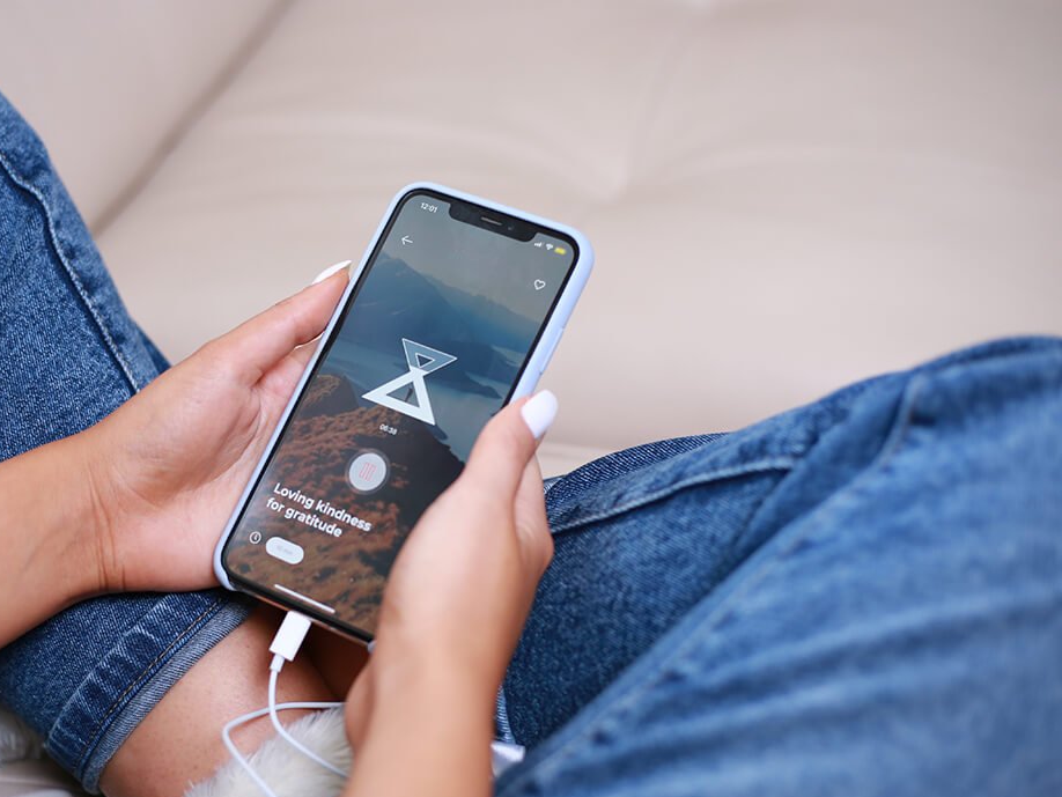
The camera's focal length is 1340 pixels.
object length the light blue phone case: 15.6 centimetres
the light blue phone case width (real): 6.9 centimetres
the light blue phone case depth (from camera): 43.1 centimetres
